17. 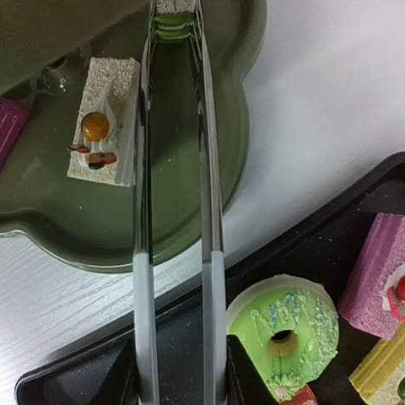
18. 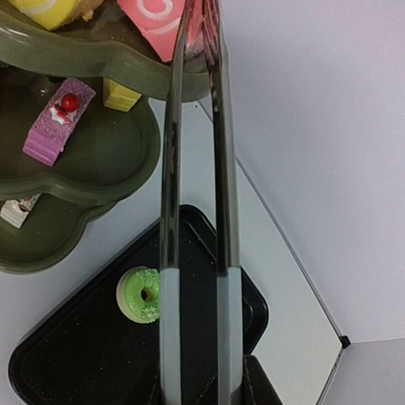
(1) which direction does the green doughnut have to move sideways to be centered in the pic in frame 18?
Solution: Right
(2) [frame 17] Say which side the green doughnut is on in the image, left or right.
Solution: Right
